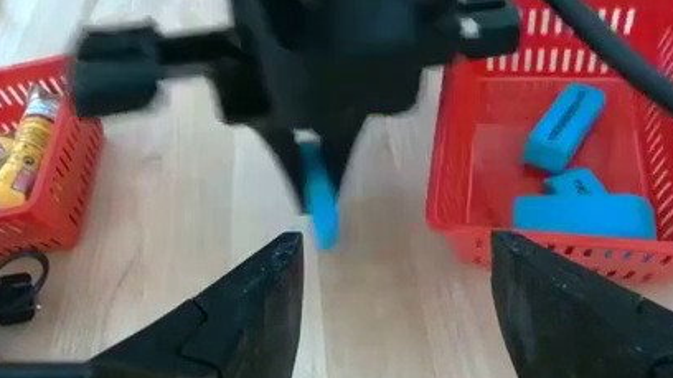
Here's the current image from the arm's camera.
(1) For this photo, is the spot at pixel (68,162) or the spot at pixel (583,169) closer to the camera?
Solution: spot at pixel (583,169)
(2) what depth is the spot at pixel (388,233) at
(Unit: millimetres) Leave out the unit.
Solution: 278
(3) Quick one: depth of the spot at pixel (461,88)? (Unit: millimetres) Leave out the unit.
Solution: 279
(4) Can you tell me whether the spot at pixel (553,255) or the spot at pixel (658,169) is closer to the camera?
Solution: spot at pixel (553,255)
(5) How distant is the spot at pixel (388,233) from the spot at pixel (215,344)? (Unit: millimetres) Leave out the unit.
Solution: 218
